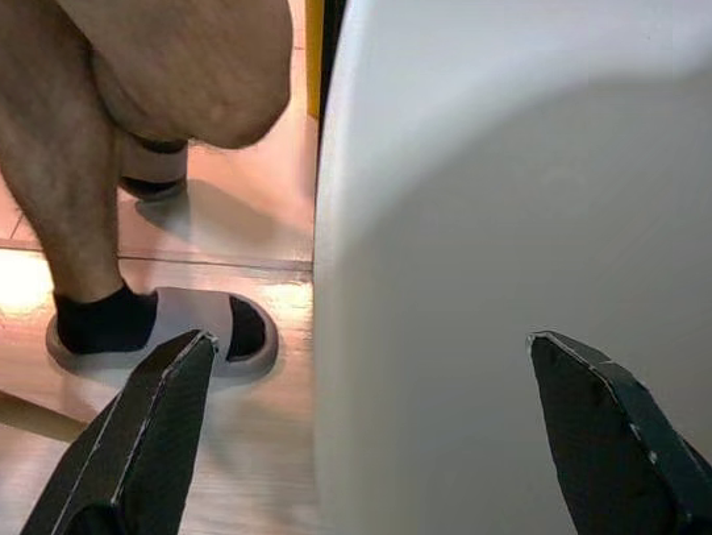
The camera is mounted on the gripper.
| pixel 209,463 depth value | 551 mm. |
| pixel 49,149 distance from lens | 397 mm. |
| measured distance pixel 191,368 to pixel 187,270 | 616 mm. |
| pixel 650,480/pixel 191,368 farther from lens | Pixel 191,368. |
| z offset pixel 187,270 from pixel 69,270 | 190 mm. |
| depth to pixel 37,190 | 412 mm. |
